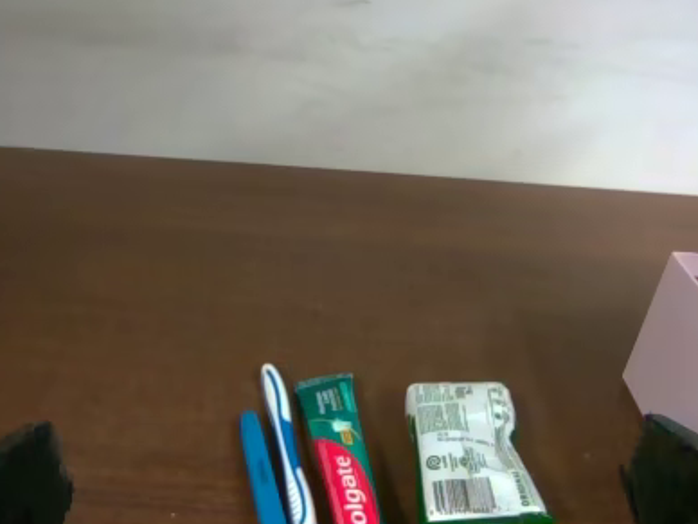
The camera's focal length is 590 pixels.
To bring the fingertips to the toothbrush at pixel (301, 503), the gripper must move twenty-three millimetres to the left, one hundred forty-nine millimetres down and one hundred fourteen millimetres forward.
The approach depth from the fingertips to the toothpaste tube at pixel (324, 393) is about one hundred eighty-seven millimetres.
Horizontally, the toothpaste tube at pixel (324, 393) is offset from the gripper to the left.
